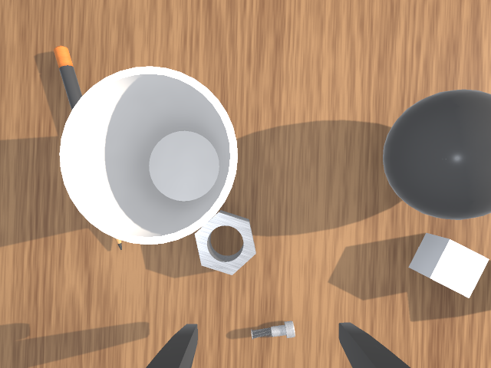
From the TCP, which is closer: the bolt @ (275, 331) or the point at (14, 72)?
the bolt @ (275, 331)
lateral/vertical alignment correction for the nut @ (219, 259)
0.026 m left; 0.026 m up
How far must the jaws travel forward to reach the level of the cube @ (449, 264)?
0.025 m
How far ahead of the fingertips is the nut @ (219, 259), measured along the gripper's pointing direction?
0.037 m
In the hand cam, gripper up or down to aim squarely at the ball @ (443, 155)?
up
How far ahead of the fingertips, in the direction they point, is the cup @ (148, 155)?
0.044 m
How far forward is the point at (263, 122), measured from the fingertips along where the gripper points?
0.051 m
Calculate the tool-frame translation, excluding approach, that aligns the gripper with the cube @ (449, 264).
0.101 m right; 0.026 m up
